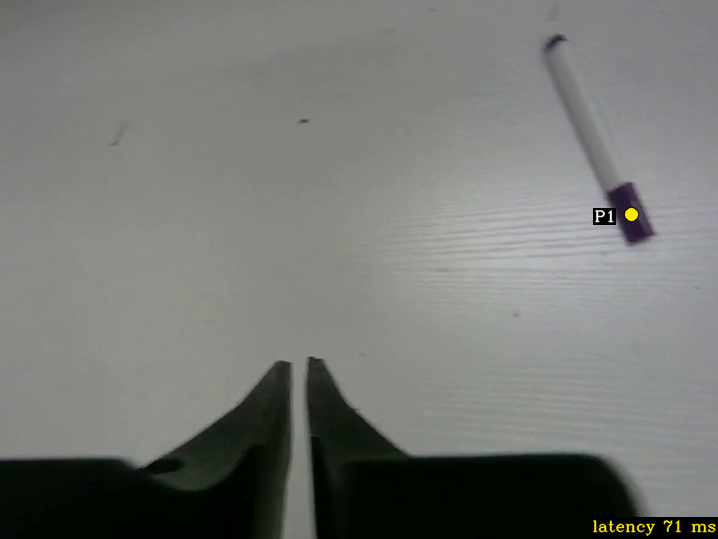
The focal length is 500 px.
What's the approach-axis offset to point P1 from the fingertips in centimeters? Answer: 12.1
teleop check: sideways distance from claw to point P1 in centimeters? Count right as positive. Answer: +17.1
